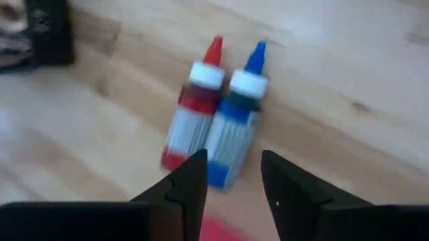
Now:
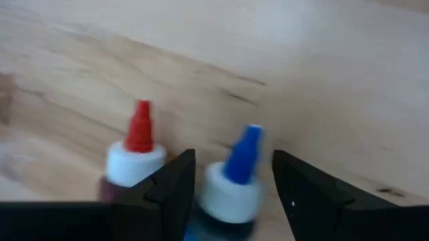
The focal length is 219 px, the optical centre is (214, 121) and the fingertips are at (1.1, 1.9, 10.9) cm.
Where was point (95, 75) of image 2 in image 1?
[181, 25]
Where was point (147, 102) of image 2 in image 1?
[221, 39]
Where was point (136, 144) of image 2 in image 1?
[212, 61]
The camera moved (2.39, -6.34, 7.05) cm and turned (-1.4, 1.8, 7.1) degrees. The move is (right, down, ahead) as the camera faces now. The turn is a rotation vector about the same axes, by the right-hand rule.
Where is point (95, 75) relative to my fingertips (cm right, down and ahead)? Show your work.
Same point in image 1: (181, 25)
Lens distortion: small
Without the rotation = (181, 25) rotated by (1.4, -1.8, -7.1) degrees = (161, 23)
Parallax in x = 161 - 95 = 66 px
Pixels from centre = 161 - 214 = -53 px
Depth = (focal length × move right - pixels from centre × move ahead) / parallax = (219 × 2.39 - (-53) × 7.05) / 66 = (523.41 - (-373.65)) / 66 = 897.06 / 66 = 13.6 cm
Right of the camera = (x - centre x) × depth / focal length = (95 - 214) × 13.6 / 219 = -7.4 cm
Down from the camera = (y - centre y) × depth / focal length = (75 - 121) × 13.6 / 219 = -2.9 cm
From the fingertips = (right, down, depth) - fingertips = (-7.4, -2.9, 13.6) - (1.1, 1.9, 10.9) = (-8.5, -4.8, 2.7) cm
Would closing now pinch that exact spot? no
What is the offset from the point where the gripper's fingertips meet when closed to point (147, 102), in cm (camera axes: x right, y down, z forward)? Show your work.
Same point in image 1: (221, 39)
Lens distortion: small
Without the rotation = (221, 39) rotated by (1.4, -1.8, -7.1) degrees = (204, 33)
Parallax in y = 33 - 102 = -69 px
Pixels from centre = 33 - 121 = -88 px
Depth = (focal length × move down - pixels from centre × move ahead) / parallax = (219 × (-6.34) - (-88) × 7.05) / (-69) = (-1388.46 - (-620.4)) / (-69) = -768.06 / (-69) = 11.1 cm
Right of the camera = (x - centre x) × depth / focal length = (147 - 214) × 11.1 / 219 = -3.4 cm
Down from the camera = (y - centre y) × depth / focal length = (102 - 121) × 11.1 / 219 = -1.0 cm
From the fingertips = (right, down, depth) - fingertips = (-3.4, -1.0, 11.1) - (1.1, 1.9, 10.9) = (-4.5, -2.9, 0.2) cm
Would closing now pinch that exact spot? no
